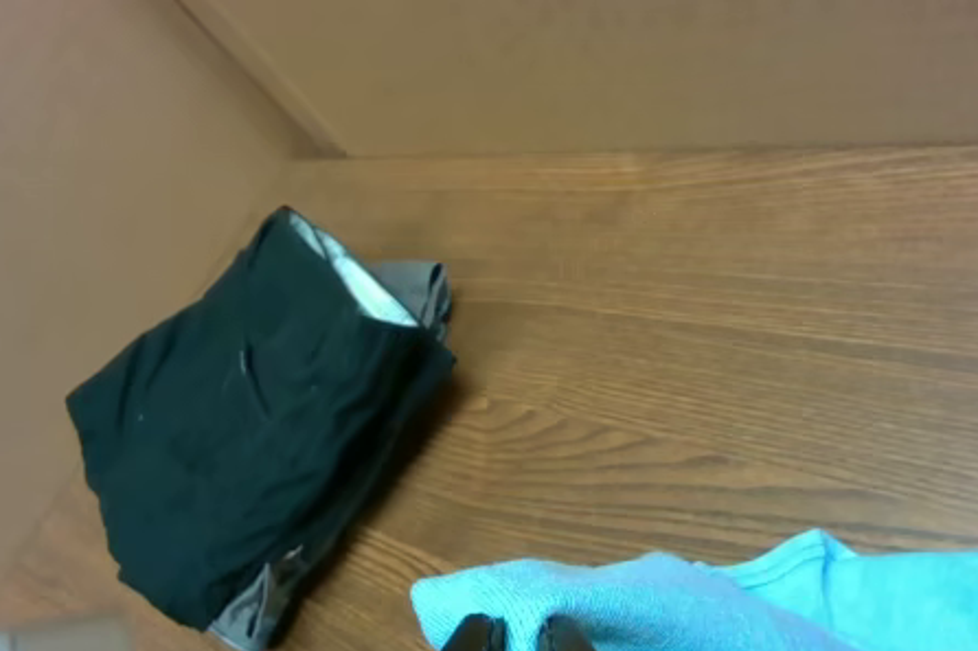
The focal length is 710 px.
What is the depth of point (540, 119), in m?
0.62
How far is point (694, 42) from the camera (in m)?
0.49
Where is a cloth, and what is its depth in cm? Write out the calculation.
Location: (242, 417)
Edges: (111, 552), (393, 301)
Span in the image = √((393 − 111)² + (552 − 301)²) = 378 px
Physical span ≈ 26.5 cm
Depth = focal length × physical span ÷ span in the image = 710 × 26.5 ÷ 378 = 49.8 cm
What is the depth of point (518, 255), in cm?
61.2
